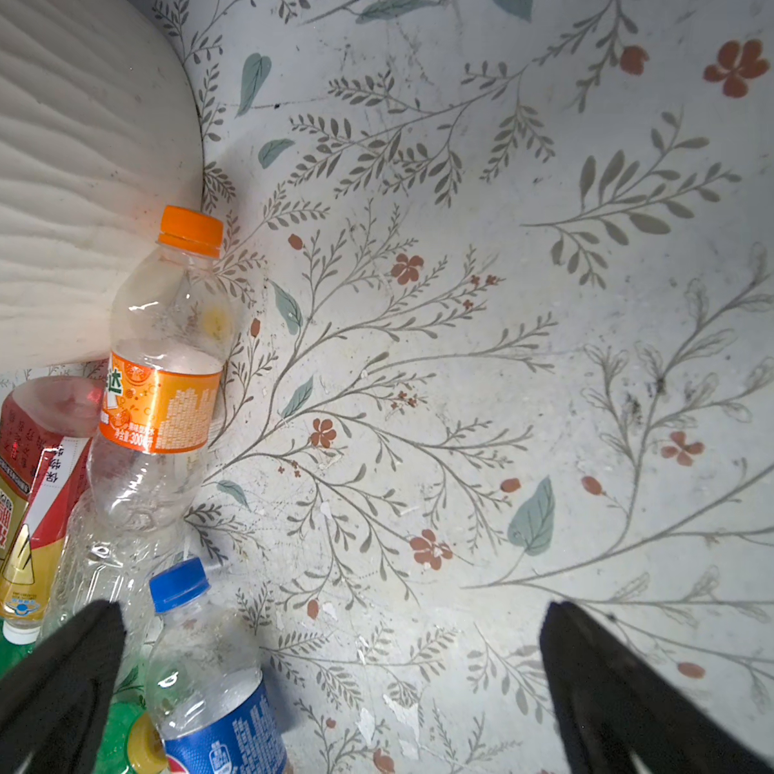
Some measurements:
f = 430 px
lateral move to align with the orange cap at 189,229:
7 centimetres left
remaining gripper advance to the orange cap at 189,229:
16 centimetres
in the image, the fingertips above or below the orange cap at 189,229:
below
